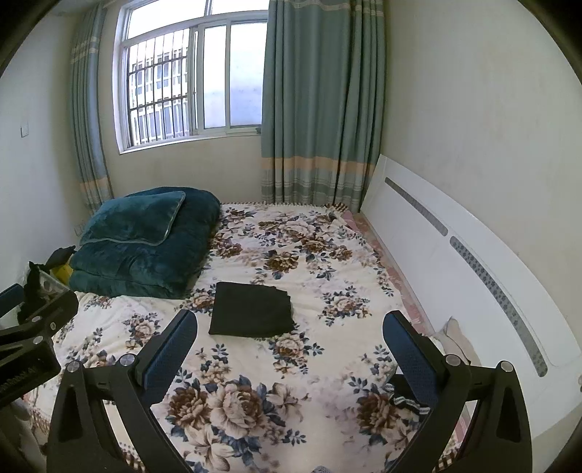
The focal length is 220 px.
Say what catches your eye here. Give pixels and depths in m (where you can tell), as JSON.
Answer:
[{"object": "striped band", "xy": [406, 400]}, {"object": "white headboard", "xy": [454, 261], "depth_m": 0.780}]

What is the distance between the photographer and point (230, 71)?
1344 mm

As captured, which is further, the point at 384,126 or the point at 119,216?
the point at 384,126

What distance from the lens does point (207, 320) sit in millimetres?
808

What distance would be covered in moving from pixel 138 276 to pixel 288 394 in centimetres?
80.9

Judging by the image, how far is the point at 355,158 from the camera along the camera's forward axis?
162.4cm

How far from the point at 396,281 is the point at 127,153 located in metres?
2.265

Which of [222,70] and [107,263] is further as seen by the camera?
[222,70]

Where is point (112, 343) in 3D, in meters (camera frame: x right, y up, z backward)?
(-0.742, -0.408, -0.625)

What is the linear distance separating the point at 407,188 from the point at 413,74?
0.775 m

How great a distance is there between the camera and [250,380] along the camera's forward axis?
625 millimetres

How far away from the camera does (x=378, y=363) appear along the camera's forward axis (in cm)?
68.5

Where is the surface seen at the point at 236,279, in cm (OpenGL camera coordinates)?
(-26.0, -16.6, -100.4)

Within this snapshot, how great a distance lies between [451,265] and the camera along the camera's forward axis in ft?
2.592

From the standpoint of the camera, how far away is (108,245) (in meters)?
0.895

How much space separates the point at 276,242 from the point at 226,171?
847mm

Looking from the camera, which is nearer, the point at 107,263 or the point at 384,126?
the point at 107,263

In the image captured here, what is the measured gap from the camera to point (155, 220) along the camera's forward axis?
3.257ft
